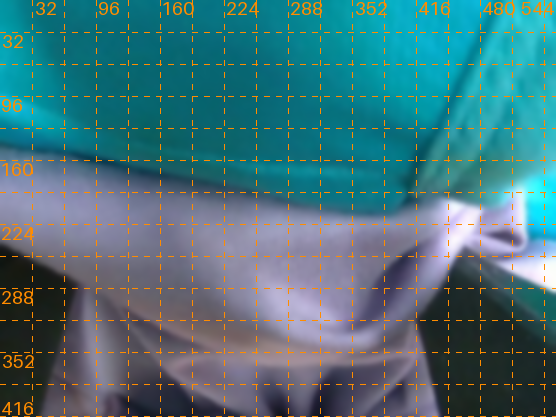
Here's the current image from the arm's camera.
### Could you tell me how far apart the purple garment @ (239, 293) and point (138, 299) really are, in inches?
0.6in.

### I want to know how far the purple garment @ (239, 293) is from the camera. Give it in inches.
3.8in.

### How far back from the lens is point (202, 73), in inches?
3.3in.

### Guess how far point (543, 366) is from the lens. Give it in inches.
3.1in.

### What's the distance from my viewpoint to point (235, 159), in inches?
3.7in.

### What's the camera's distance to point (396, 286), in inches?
4.1in.

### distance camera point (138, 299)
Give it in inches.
3.8in.

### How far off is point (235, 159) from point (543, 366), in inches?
2.1in.

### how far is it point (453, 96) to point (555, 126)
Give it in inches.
0.6in.

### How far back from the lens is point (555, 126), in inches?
3.2in.

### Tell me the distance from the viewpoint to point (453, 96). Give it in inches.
3.2in.

